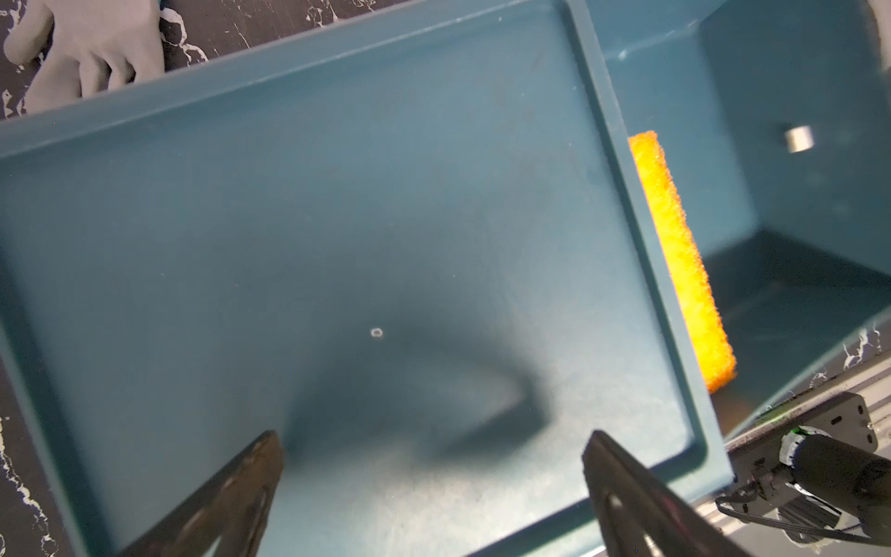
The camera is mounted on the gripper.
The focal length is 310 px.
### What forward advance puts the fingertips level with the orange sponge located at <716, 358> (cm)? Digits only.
5.3

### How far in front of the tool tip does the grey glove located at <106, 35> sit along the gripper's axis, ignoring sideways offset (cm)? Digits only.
26.9

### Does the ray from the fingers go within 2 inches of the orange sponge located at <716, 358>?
No

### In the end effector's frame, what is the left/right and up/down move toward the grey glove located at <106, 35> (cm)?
left 28.9 and up 13.9

